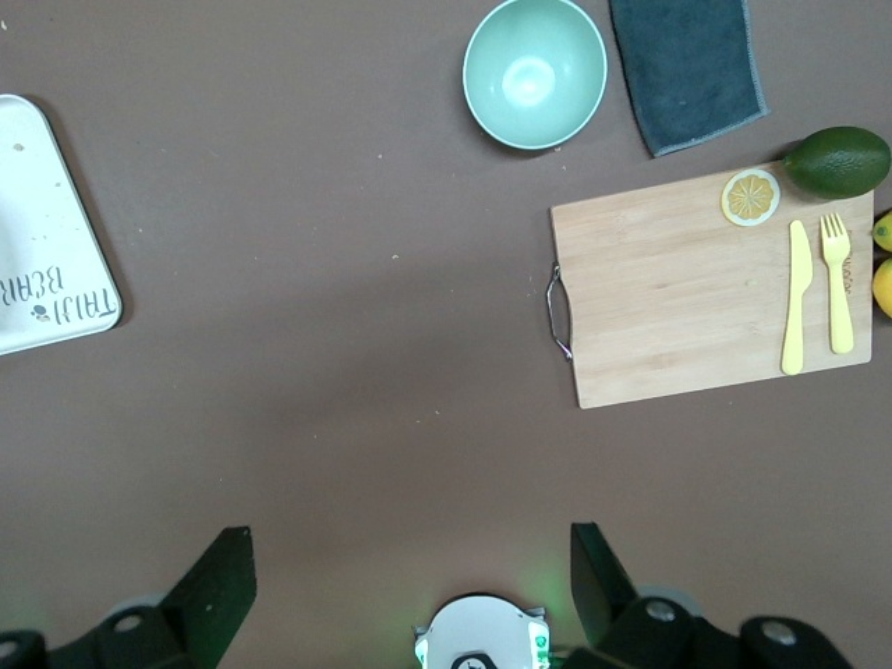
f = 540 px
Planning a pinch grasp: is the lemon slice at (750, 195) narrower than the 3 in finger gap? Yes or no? Yes.
